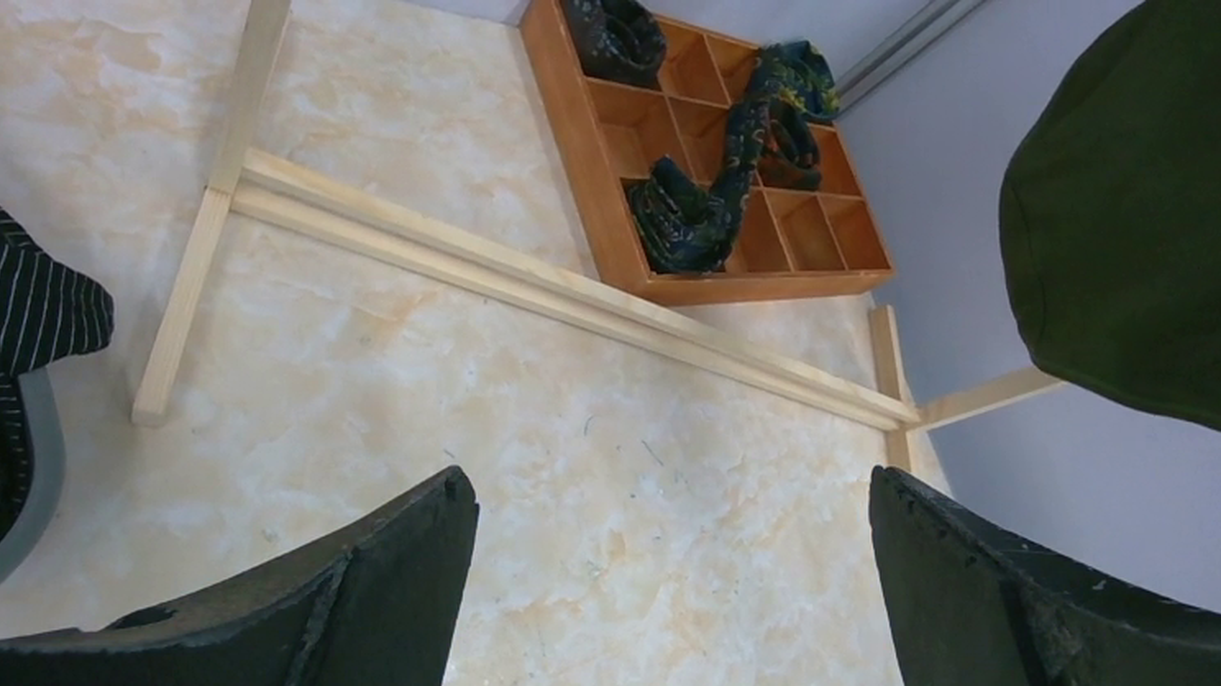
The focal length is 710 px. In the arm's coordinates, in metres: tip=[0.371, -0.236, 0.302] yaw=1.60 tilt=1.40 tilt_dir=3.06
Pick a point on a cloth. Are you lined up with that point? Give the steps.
Cloth: pixel (1179, 228)
Going straight down, the gripper lands at: (346, 653)
Error right in the picture ≈ 0.318 m
Error up in the picture ≈ 0.213 m
Picture right, in the arm's axes = (cos(yaw), sin(yaw)) = (cos(1.60), sin(1.60)) = (-0.029, 1.000)
Picture up, in the arm's axes = (-sin(yaw), cos(yaw)) = (-1.000, -0.029)
Move = error right · picture right + error up · picture up = 0.318 · (-0.029, 1.000) + 0.213 · (-1.000, -0.029) = (-0.222, 0.312) m
New position = tip + move = (0.371, -0.236) + (-0.222, 0.312) = (0.149, 0.076) m
Length of the move = √((-0.222)² + 0.312²) = 0.383 m
Lined up (within 0.02 m)? 0.383 ≥ 0.02, so no
